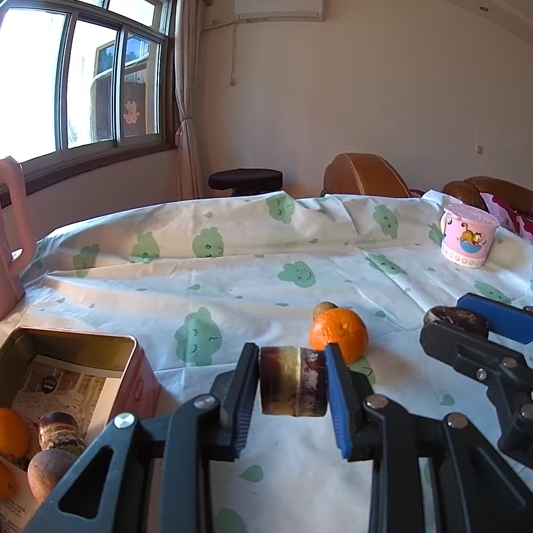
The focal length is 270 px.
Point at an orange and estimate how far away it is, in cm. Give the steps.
Pixel: (341, 326)
Endpoints: (313, 321), (367, 345)
Size in the image = √((367 - 313)² + (345 - 321)²) = 59 px
Actual size ≈ 4.6 cm
Distance from the camera = focal length × actual size / size in the image = 270 × 4.6 / 59 = 21.1 cm
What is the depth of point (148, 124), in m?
1.68
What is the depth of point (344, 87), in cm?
190.9
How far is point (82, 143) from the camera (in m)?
1.04
